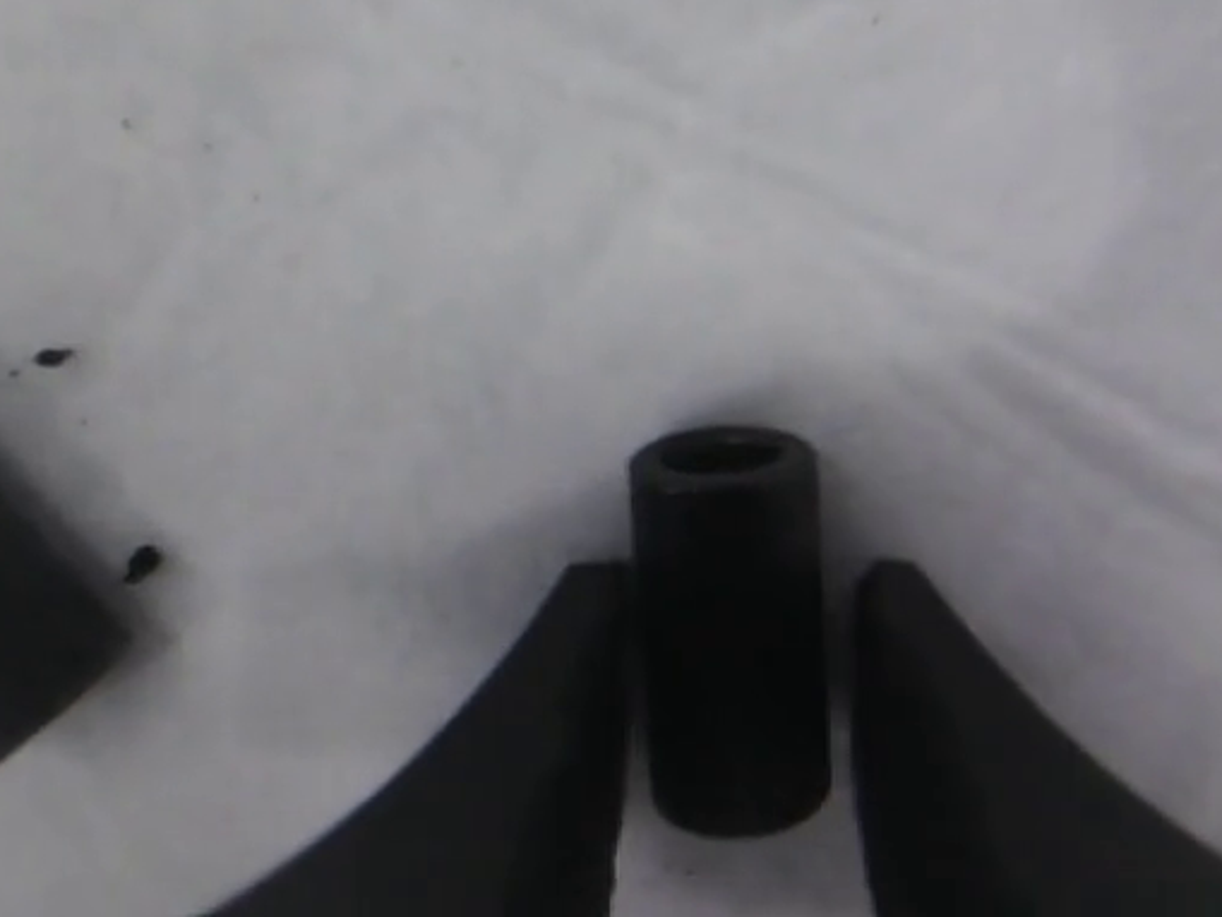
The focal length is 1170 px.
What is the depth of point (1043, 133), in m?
0.111
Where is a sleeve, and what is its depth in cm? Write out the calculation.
Location: (731, 630)
Endpoints: (725, 425), (739, 835)
Size in pixels = √((739 − 725)² + (835 − 425)²) = 410 px
Actual size ≈ 3.6 cm
Distance = focal length × actual size / size in pixels = 1170 × 3.6 / 410 = 10.3 cm
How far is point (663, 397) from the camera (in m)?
0.114
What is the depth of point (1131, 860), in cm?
6.4
